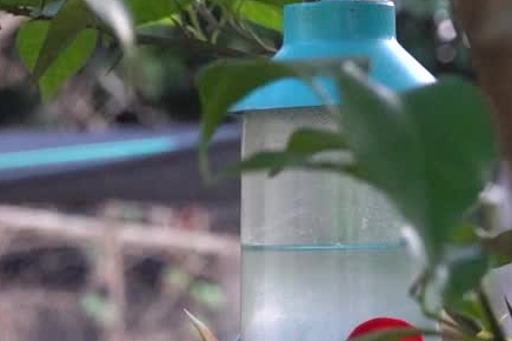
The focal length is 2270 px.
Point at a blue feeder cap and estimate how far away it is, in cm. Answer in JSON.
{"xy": [337, 44], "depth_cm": 96.2}
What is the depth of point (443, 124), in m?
0.610
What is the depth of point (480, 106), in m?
0.611
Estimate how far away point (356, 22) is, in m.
0.975
